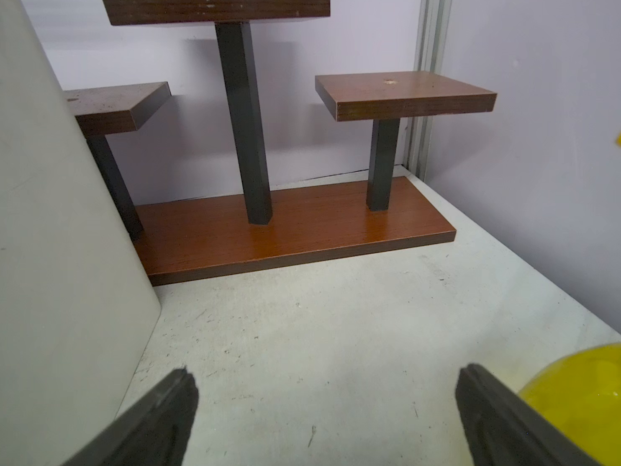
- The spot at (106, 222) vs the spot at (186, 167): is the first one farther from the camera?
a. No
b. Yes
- a. No
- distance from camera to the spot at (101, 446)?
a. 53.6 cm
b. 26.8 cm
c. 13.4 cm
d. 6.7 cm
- d. 6.7 cm
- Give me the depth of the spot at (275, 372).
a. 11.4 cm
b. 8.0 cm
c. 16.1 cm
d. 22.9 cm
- d. 22.9 cm
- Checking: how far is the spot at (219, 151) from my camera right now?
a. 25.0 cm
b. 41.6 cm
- b. 41.6 cm
